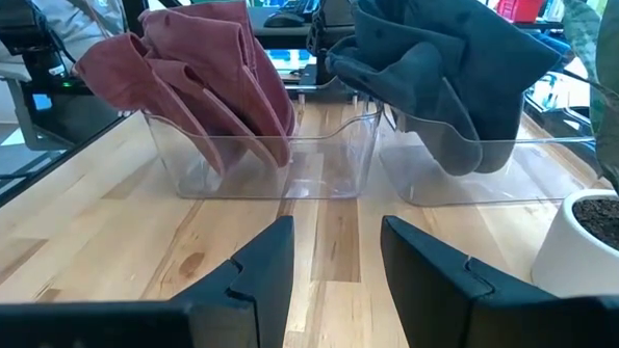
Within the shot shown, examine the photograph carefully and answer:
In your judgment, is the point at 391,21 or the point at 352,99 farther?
the point at 352,99

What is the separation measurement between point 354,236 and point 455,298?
28.1cm

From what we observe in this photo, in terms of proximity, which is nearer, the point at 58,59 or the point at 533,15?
the point at 58,59

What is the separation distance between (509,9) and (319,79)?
215.4cm

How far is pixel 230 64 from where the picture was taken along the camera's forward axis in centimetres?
30.4

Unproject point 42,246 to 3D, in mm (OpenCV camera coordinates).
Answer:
(-262, 71, 327)

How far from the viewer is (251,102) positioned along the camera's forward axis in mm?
332

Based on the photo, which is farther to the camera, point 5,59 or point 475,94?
point 5,59

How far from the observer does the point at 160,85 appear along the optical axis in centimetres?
32.4

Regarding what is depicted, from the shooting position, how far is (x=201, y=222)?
359 millimetres

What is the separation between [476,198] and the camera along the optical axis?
39.3 centimetres

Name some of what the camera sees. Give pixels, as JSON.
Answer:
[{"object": "clear plastic bin", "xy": [268, 157]}]

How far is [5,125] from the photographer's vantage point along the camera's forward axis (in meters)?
2.637

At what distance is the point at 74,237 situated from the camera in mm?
339

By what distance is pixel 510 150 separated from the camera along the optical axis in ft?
1.158

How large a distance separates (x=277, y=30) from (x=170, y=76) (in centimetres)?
77.5

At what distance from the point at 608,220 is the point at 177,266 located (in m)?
0.351

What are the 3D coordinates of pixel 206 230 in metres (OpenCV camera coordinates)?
(-0.107, 0.058, 0.349)
